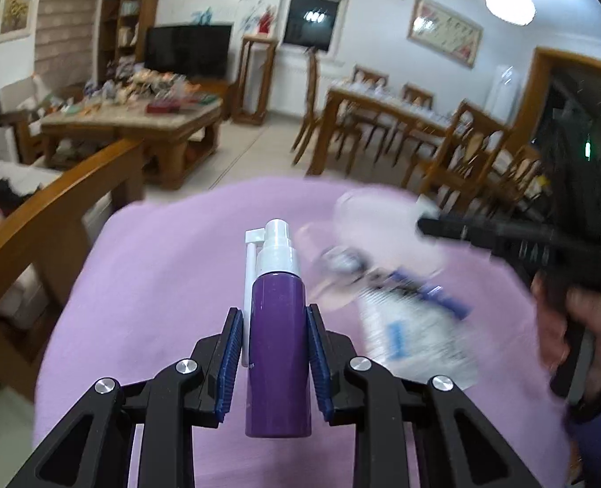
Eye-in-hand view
1. In this photo, does the purple spray bottle lie less than 20 centimetres from the point the shot was taken from?
yes
2. So how far away from us is the purple cloth near column 156, row 298 in this picture? Roughly is fine. Don't use digits.
twenty centimetres
3. Camera-to-spot at column 276, row 167 range? Roughly is fine. Don't use digits.
two hundred thirty-seven centimetres
